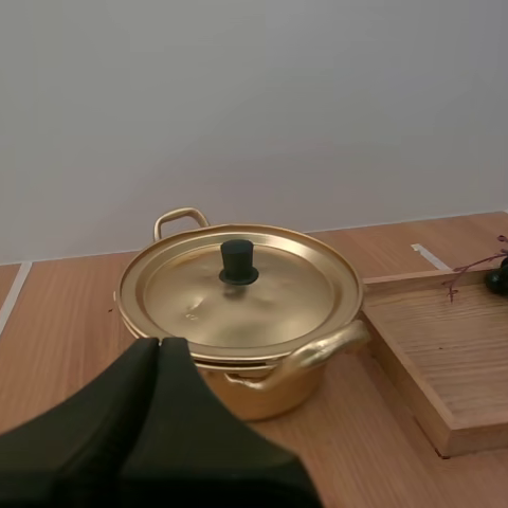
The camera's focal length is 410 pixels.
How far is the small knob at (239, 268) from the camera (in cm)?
27.6
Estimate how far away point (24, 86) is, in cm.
39.3
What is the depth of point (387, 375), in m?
0.299
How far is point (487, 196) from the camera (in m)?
0.519
